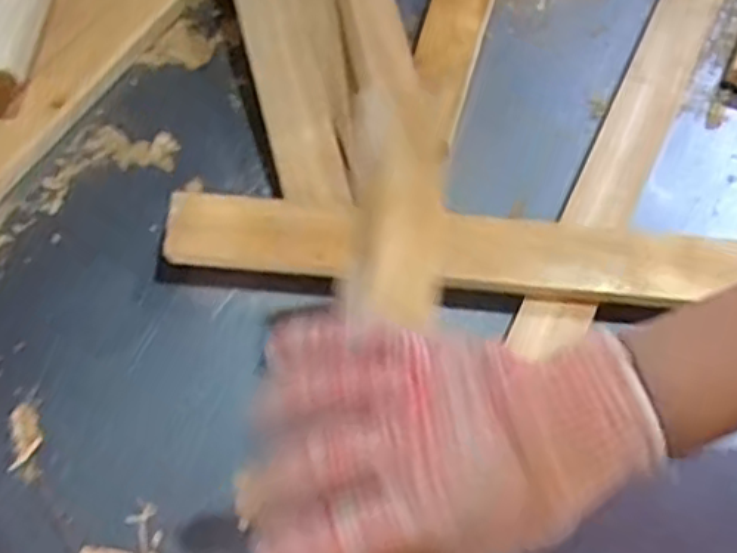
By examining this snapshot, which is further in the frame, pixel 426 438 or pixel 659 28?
pixel 659 28

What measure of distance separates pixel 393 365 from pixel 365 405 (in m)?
0.023

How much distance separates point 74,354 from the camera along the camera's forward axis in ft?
2.092

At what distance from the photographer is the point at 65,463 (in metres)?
0.599

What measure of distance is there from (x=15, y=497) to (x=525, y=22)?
59.6cm

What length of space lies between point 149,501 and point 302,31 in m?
0.410

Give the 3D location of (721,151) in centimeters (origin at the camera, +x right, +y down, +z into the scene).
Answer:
(29.6, -10.4, 71.7)

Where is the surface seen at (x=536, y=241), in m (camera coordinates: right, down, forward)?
(0.123, -0.025, 0.626)

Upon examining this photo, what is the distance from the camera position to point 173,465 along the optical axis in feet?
1.947

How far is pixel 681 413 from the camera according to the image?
1.218 feet

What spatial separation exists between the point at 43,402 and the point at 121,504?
0.324ft

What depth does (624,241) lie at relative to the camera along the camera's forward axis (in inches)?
24.79

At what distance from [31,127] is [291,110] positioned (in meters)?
0.228

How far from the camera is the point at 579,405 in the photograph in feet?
1.246

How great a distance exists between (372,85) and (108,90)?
9.62 inches

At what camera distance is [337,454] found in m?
0.356

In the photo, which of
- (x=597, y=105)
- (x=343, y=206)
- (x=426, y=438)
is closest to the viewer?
(x=426, y=438)

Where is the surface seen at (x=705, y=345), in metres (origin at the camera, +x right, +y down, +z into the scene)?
(0.145, 0.029, 0.368)

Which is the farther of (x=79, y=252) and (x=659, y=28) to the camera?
(x=659, y=28)

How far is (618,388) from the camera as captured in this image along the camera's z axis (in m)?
0.376

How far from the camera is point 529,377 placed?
38.9 cm

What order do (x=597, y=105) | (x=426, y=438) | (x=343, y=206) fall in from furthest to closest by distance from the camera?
1. (x=597, y=105)
2. (x=343, y=206)
3. (x=426, y=438)

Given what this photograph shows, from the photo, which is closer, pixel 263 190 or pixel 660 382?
pixel 660 382
